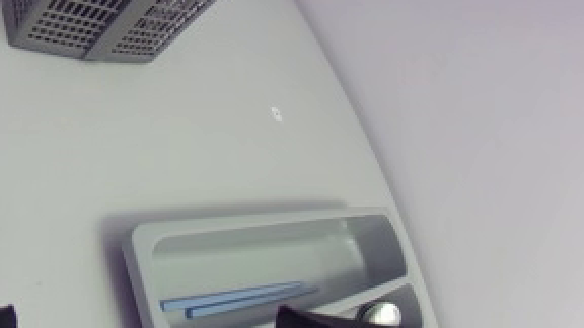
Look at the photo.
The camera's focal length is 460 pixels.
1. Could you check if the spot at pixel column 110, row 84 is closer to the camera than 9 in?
no
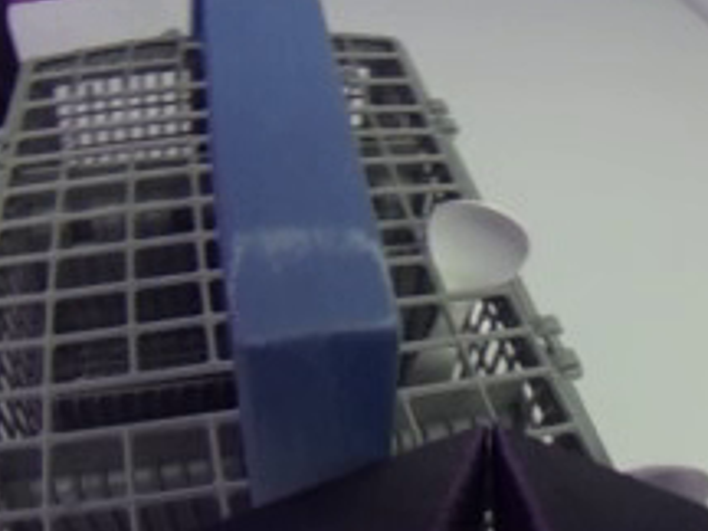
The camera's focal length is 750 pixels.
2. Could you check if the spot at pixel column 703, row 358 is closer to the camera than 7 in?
no
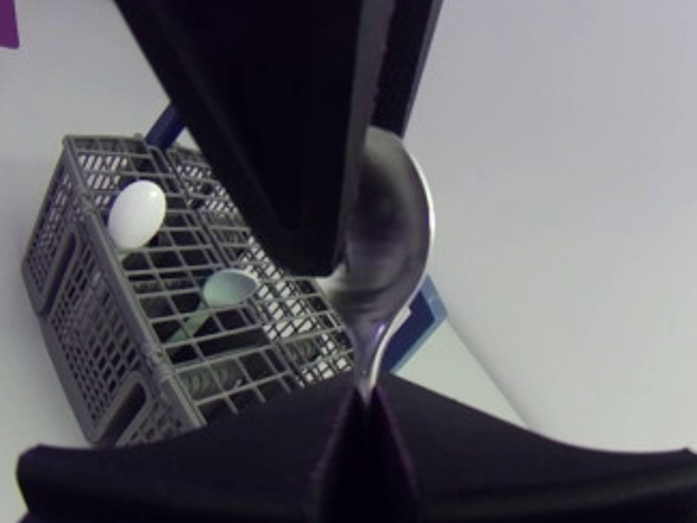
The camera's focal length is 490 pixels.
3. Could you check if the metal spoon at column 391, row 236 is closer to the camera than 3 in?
no
